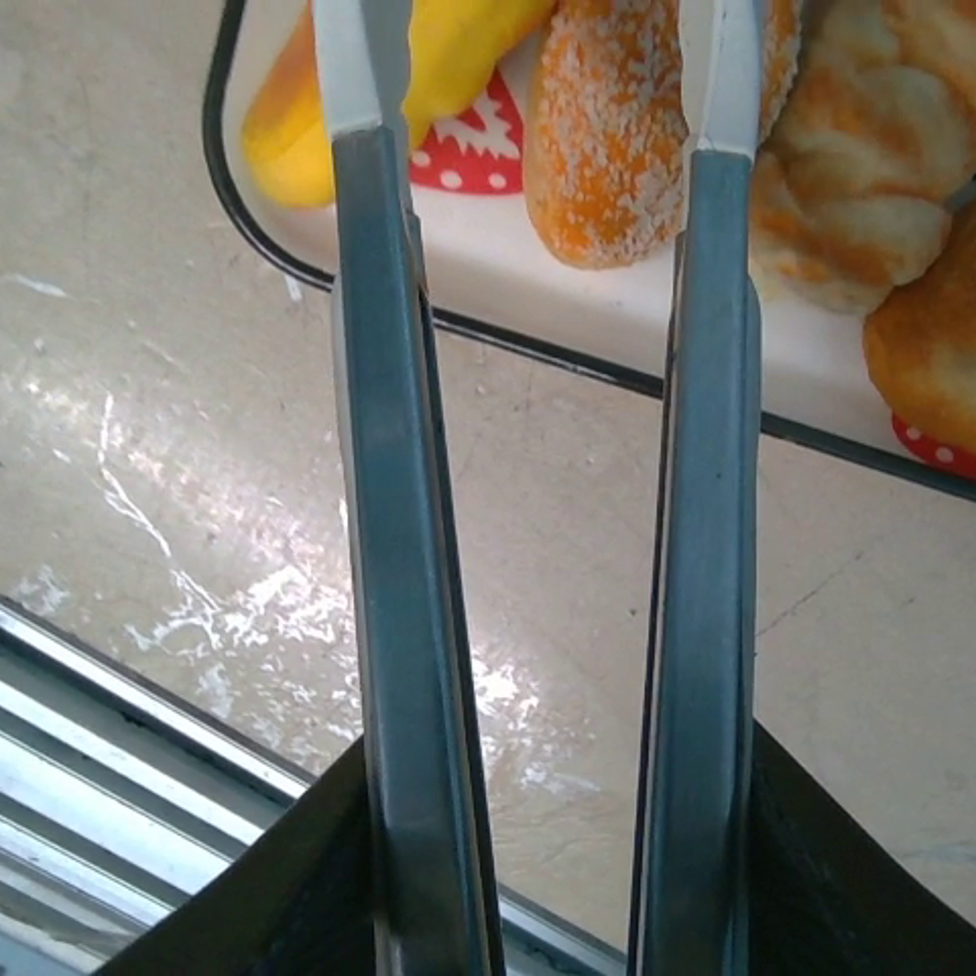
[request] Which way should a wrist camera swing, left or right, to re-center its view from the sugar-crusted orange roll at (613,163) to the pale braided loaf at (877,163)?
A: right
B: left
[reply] A: right
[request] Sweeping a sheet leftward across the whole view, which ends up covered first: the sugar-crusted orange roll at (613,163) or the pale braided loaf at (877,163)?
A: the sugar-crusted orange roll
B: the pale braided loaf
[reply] B: the pale braided loaf
